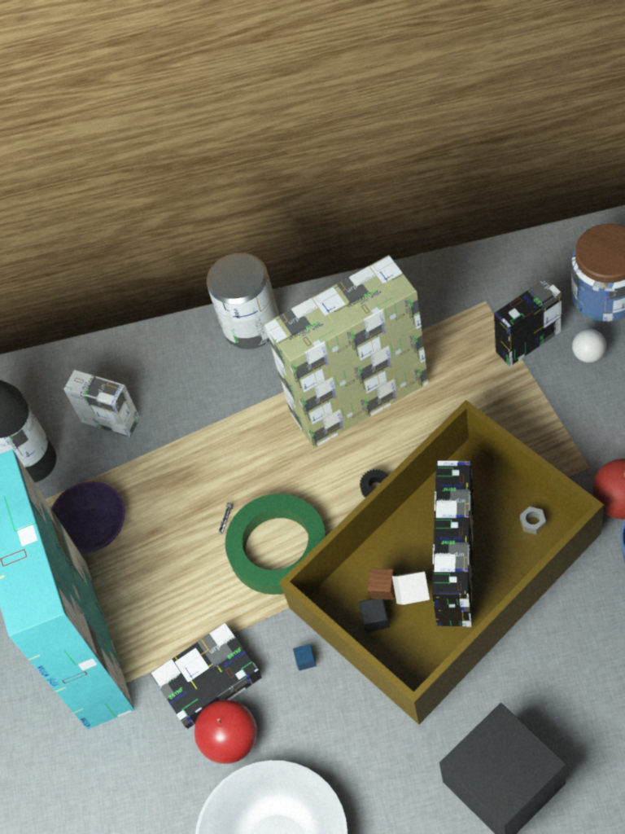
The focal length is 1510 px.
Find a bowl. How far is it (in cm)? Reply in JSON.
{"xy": [90, 515], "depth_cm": 178.3}
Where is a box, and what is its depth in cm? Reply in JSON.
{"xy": [527, 322], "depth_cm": 175.5}
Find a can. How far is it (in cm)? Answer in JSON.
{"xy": [242, 299], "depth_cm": 178.0}
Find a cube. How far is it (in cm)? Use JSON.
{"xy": [373, 615], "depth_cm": 164.6}
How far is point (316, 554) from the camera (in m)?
1.642
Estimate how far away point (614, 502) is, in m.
1.655
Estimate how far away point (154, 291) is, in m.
2.238
